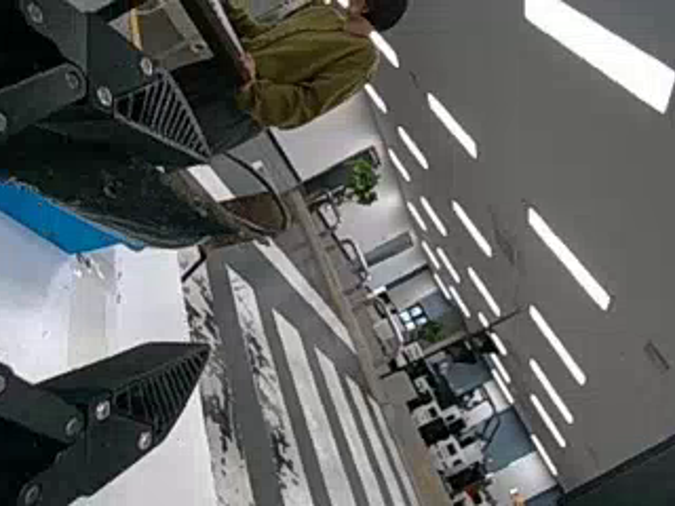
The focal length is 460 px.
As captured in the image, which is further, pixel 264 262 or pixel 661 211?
pixel 264 262

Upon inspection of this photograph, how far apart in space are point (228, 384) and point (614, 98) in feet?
9.175

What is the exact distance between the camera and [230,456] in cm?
214.0

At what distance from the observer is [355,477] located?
3740 millimetres

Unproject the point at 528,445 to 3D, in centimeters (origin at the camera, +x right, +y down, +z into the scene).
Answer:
(351.4, 355.6, 822.8)

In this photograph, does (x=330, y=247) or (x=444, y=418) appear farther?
(x=444, y=418)

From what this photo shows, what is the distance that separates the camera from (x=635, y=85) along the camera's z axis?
2320 mm

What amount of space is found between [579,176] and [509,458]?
6.339 m

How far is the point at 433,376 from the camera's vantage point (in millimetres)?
8314

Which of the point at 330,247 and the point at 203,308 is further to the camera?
the point at 330,247

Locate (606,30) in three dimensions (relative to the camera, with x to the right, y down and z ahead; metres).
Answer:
(1.439, -1.194, 2.353)

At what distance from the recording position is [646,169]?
8.760 feet

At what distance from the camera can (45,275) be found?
0.452m

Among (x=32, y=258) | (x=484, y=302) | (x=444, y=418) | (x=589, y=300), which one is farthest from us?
(x=444, y=418)

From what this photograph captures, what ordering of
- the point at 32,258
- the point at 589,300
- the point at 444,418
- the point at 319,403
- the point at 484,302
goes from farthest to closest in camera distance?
1. the point at 444,418
2. the point at 484,302
3. the point at 589,300
4. the point at 319,403
5. the point at 32,258

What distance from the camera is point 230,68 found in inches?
55.46

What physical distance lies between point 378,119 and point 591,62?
14.856ft

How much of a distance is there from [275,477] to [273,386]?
71.0cm

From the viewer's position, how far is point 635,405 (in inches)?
181.29

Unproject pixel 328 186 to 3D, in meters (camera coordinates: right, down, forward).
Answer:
(-0.138, -1.032, 7.125)

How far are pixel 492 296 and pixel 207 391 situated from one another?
227.37 inches

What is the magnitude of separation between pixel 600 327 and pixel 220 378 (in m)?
3.881

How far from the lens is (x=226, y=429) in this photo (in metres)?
2.223
